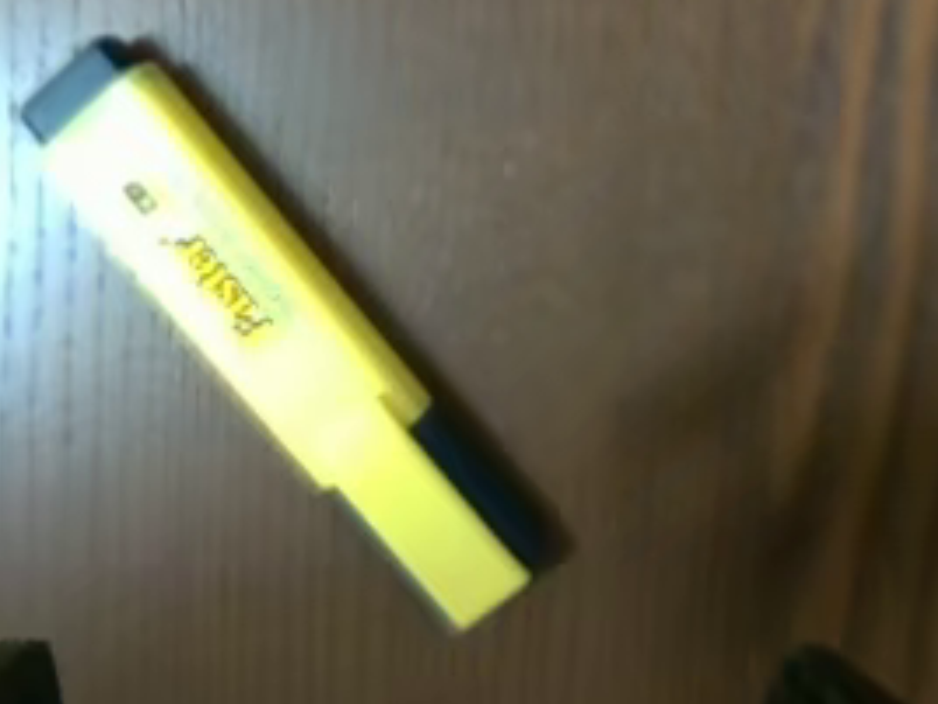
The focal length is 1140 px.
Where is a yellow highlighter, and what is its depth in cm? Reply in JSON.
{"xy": [176, 211], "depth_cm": 18.8}
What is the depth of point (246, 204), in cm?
18.8
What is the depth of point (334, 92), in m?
0.196
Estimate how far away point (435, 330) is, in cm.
20.1
